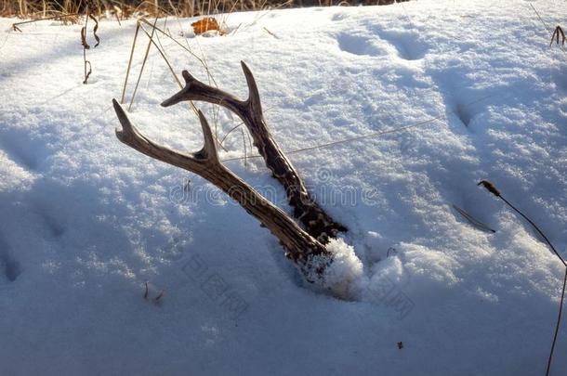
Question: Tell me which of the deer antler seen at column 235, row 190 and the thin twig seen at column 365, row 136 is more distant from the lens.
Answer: The thin twig

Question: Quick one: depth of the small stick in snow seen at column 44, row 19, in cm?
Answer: 85.1 cm

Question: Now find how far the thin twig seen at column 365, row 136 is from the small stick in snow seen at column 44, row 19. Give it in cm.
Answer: 36.9 cm

